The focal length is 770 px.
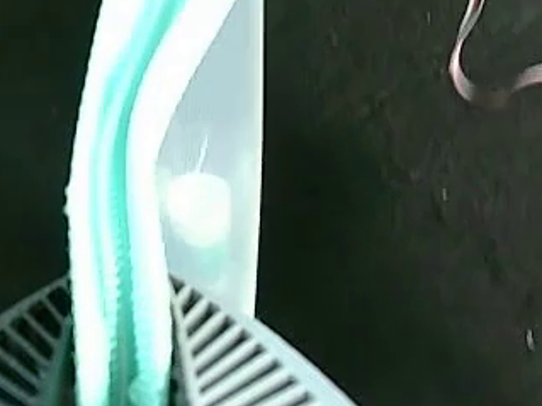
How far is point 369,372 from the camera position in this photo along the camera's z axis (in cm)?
32.6

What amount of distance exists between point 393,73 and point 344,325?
4.44 inches

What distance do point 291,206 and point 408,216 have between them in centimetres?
5.0

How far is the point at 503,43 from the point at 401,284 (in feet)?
0.39

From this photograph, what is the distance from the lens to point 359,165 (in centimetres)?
34.2

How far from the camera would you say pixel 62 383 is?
107 mm

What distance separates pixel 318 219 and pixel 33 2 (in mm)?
161

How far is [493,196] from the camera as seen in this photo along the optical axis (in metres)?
0.35

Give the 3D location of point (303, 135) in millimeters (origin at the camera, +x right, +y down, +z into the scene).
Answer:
(14, -30, 341)

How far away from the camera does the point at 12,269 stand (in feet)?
1.04

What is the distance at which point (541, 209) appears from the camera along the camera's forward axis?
13.73 inches

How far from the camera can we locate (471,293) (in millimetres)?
337

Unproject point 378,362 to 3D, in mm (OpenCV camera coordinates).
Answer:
(43, 65, 327)

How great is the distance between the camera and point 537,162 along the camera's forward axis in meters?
0.35

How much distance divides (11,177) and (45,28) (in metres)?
0.07

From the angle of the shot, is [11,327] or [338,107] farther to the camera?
[338,107]

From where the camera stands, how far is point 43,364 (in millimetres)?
105

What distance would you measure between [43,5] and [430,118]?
18.0 centimetres

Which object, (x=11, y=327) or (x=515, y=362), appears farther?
(x=515, y=362)

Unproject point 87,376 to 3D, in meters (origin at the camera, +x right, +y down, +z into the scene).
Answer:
(-0.026, 0.025, 0.110)
